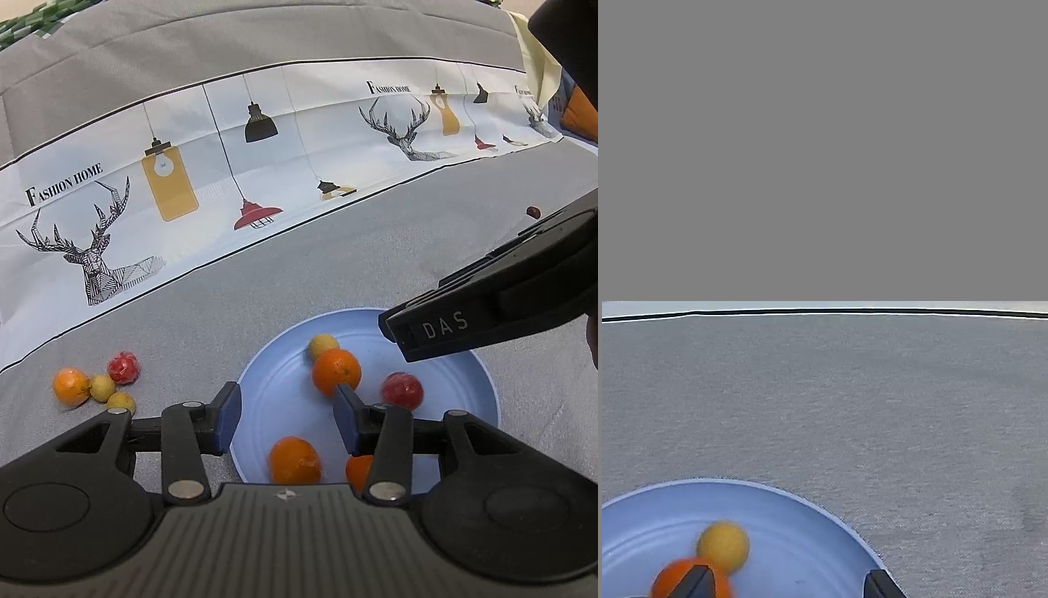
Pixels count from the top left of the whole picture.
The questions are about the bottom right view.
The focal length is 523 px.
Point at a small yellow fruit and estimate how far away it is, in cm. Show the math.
Pixel: (723, 546)
Opposite edges: (704, 531), (746, 560)
Size in pixels = √((746 - 704)² + (560 - 531)²) = 51 px
Actual size ≈ 2.5 cm
Distance from the camera = focal length · actual size / size in pixels = 523 · 2.5 / 51 = 25.6 cm
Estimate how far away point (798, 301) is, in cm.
42.0
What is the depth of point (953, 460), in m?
0.305
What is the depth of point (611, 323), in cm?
41.4
